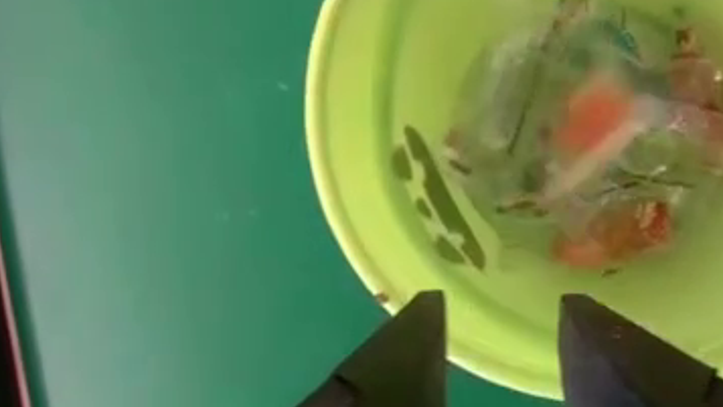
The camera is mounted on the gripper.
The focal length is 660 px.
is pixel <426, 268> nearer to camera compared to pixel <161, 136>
yes
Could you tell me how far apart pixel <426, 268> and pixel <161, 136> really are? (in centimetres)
about 17.6 cm
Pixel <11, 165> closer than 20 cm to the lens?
no
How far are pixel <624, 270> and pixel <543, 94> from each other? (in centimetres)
about 7.4 cm
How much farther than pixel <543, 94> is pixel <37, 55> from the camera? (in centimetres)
about 12.2 cm
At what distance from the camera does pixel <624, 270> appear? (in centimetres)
about 23.7 cm
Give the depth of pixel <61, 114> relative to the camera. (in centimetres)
about 34.1 cm
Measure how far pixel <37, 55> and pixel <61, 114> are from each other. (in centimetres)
about 3.2 cm
